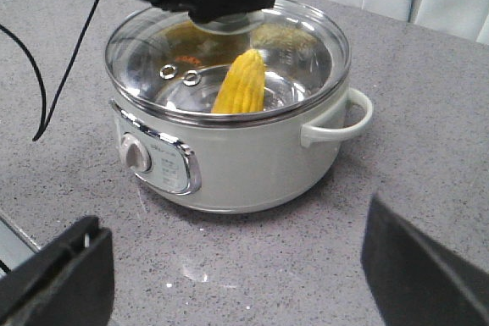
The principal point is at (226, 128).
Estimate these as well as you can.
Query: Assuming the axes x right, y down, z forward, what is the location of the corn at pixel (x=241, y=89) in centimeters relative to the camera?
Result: (1.6, -4.1, 43.5)
